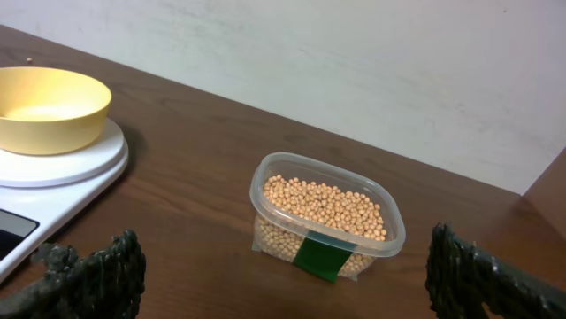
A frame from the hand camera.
Question: depth of the bowl at 54,100
Report lengths in millimetres.
Answer: 325

Question: How much farther forward along the tool axis is the white scale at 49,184 than the fingertips in millimetres?
Answer: 155

Question: How far to the side of the end effector does the white scale lie in millimetres?
Answer: left by 214

